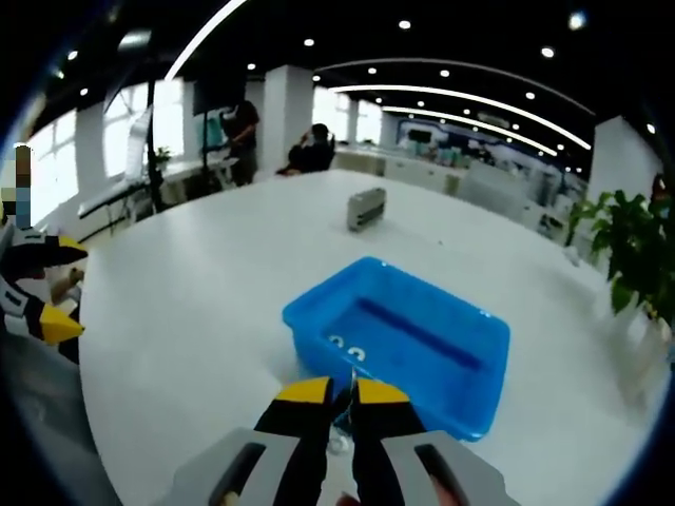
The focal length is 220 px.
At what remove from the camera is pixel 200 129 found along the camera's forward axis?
3.857ft

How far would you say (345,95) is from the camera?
13.648 feet

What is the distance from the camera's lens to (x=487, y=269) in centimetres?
34.9

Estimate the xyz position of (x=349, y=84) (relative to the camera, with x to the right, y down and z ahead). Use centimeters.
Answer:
(20.4, -388.2, 348.7)

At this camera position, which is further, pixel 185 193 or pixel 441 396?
pixel 185 193

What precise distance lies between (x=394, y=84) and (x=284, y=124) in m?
2.34

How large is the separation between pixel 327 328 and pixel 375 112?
244.93 inches

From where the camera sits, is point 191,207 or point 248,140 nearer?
point 191,207

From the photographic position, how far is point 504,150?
3.33 meters

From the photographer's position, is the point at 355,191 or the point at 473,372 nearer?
the point at 473,372

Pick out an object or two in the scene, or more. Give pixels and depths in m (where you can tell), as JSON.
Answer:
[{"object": "tweezers", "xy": [351, 382]}, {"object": "blue container", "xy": [481, 390], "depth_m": 0.138}, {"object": "white bench", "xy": [199, 295], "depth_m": 0.241}]

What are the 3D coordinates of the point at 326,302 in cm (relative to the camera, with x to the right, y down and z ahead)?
(-1.2, 2.9, 20.2)

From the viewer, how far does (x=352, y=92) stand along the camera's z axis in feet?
13.49

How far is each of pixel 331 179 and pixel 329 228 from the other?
522mm

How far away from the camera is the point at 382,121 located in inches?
191.19

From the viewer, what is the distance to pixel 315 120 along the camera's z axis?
390.0 cm

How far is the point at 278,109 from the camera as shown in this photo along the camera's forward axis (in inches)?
107.06

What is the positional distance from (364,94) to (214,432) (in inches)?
239.31
